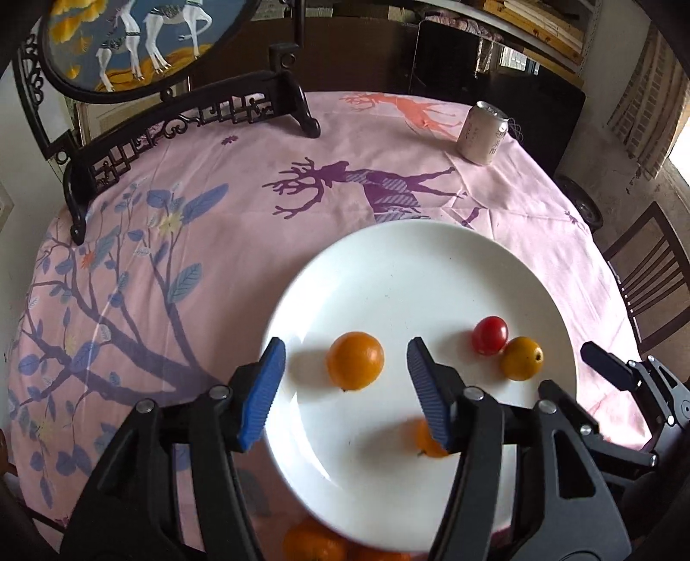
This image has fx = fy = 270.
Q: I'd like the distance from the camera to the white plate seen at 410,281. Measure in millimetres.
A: About 215 mm.
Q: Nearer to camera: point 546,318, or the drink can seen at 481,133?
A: Point 546,318.
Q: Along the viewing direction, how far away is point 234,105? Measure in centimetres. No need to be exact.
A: About 31 cm.
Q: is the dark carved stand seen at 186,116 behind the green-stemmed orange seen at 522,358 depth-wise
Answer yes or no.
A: Yes.
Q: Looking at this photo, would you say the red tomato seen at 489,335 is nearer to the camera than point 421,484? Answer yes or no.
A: No.
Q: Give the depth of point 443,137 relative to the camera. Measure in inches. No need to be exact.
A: About 15 in.
